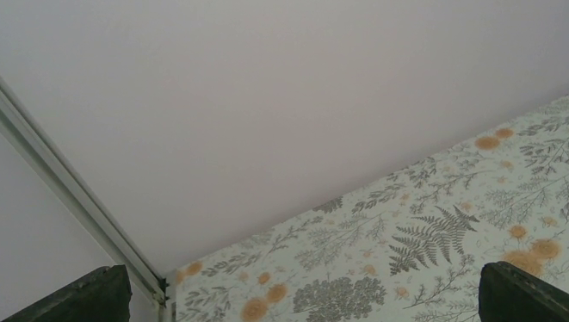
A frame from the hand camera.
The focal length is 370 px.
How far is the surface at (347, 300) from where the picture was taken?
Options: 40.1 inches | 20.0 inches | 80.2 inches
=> 20.0 inches
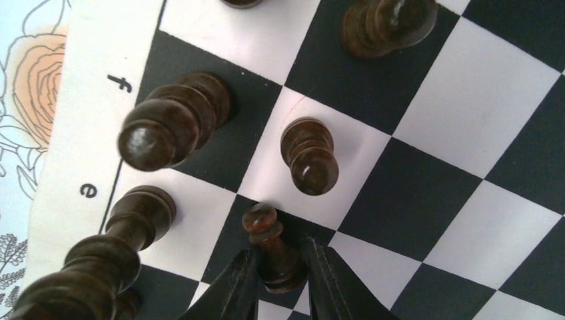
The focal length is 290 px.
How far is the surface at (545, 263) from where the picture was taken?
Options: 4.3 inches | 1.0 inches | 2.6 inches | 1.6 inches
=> 4.3 inches
